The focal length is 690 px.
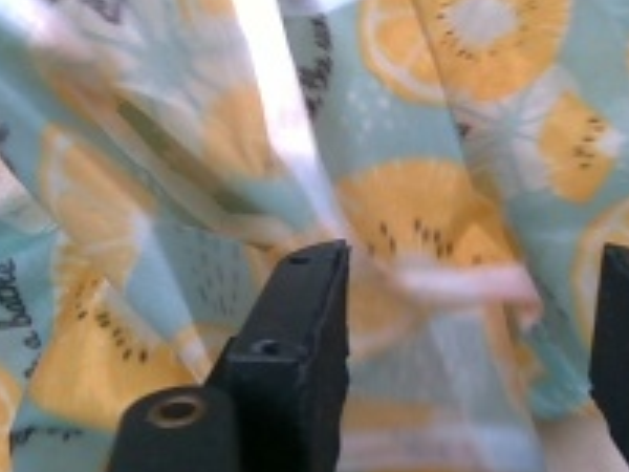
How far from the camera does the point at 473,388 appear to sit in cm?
14.6

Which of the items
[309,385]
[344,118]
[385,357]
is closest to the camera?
[309,385]

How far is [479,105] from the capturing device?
6.93 inches

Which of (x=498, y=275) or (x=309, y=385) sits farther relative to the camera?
(x=498, y=275)

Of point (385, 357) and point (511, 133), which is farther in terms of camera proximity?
point (511, 133)

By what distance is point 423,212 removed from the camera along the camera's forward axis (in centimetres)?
15.5

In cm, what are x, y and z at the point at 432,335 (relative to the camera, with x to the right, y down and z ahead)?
(2.6, 2.2, 14.6)

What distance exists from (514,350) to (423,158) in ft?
0.16

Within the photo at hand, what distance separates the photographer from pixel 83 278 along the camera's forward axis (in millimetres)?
138

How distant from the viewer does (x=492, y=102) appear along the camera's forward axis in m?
0.17

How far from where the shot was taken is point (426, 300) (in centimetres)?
14.7

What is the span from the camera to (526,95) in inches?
6.80

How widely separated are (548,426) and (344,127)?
0.09m

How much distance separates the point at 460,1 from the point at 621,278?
0.413ft

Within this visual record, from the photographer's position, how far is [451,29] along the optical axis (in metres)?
0.19

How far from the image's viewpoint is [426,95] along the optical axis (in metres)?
0.17

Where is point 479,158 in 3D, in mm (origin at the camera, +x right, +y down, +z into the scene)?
(42, -20, 170)

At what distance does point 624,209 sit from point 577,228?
0.038ft

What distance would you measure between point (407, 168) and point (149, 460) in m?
0.11

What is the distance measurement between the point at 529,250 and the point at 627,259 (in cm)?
7.0

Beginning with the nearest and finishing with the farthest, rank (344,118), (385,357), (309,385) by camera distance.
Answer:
(309,385), (385,357), (344,118)

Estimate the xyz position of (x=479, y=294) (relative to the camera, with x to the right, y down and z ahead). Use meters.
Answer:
(0.037, 0.013, 0.148)
